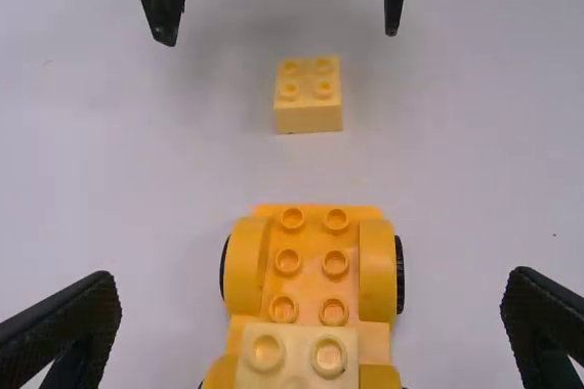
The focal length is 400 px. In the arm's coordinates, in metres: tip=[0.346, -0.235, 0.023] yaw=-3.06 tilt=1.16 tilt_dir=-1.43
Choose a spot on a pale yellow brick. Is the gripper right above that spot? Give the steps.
Pale yellow brick: pixel (296, 360)
Going straight down, the gripper lands at: (323, 319)
Error right in the picture ~ -0.008 m
Error up in the picture ~ -0.010 m
Picture right, in the arm's axes = (cos(yaw), sin(yaw)) = (cos(-3.06), sin(-3.06)) = (-0.997, -0.082)
Picture up, in the arm's axes = (-sin(yaw), cos(yaw)) = (0.082, -0.997)
Move = error right * picture right + error up * picture up = -0.008 * (-0.997, -0.082) + (-0.010) * (0.082, -0.997) = (0.007, 0.011) m
Target = tip + move = (0.346, -0.235) + (0.007, 0.011) = (0.353, -0.224) m
Length of the move = sqrt(0.007**2 + 0.011**2) = 0.013 m
Lined up (within 0.02 m)? 0.013 < 0.02, so yes
